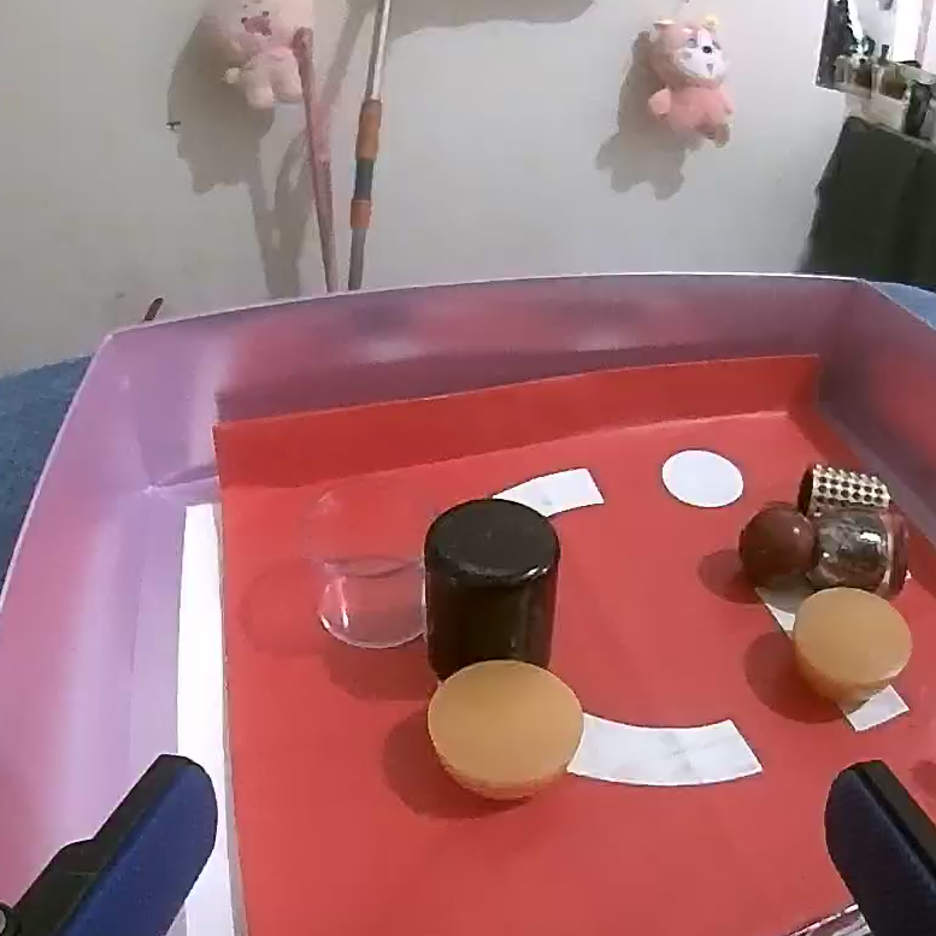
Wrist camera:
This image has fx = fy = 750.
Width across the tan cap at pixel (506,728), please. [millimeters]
37

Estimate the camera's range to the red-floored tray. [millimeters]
155

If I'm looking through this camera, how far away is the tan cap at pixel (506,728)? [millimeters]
177

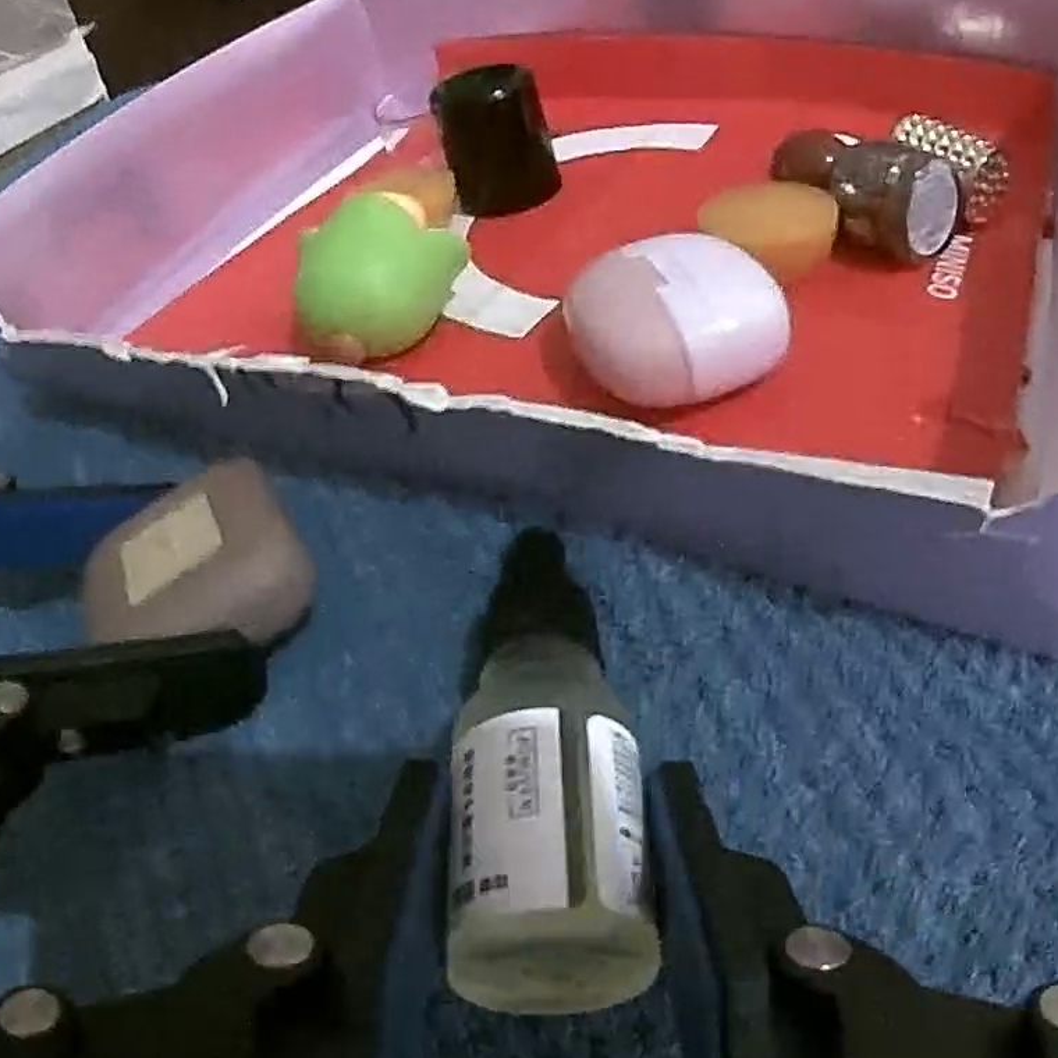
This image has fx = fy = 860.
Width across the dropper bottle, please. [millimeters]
25

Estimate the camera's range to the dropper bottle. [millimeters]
90

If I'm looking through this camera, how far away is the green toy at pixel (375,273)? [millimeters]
198

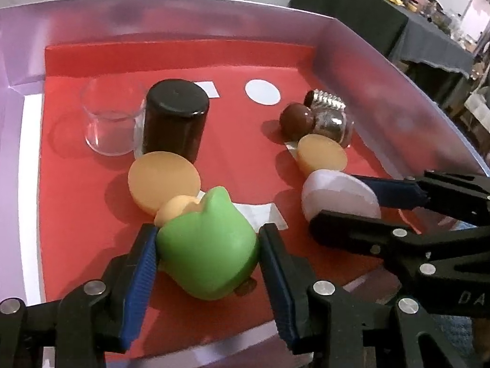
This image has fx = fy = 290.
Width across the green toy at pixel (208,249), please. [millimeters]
38

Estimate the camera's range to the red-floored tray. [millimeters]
143

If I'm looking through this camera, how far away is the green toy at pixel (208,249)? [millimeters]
103

